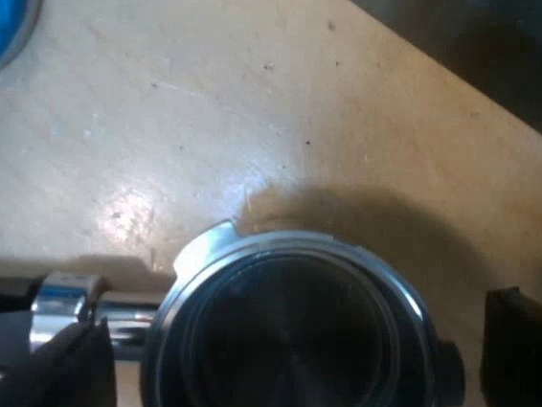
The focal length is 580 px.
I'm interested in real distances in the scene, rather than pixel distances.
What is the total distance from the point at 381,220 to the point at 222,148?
0.143ft

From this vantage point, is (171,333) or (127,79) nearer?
(171,333)

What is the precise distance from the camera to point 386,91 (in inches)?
5.59

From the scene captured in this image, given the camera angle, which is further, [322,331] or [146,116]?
[146,116]

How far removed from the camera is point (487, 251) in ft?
0.472

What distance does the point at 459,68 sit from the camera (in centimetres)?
13.8

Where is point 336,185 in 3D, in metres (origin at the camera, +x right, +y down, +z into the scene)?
(0.016, -0.005, 0.146)

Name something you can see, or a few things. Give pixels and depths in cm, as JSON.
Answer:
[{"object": "espresso machine", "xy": [505, 44], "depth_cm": 13.5}, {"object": "pale wooden table", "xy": [209, 120], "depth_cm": 14.7}]

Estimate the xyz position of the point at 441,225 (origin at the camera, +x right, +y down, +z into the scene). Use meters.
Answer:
(0.042, 0.005, 0.144)

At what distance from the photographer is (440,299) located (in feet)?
0.480

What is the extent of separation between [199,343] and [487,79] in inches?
3.52

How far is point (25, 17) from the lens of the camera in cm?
14.6

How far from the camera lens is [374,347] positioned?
0.125 metres

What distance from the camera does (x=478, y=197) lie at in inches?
5.61

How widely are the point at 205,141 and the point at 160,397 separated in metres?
0.064

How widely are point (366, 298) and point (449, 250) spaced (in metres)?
0.032

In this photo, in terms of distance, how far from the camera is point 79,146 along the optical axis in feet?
0.495
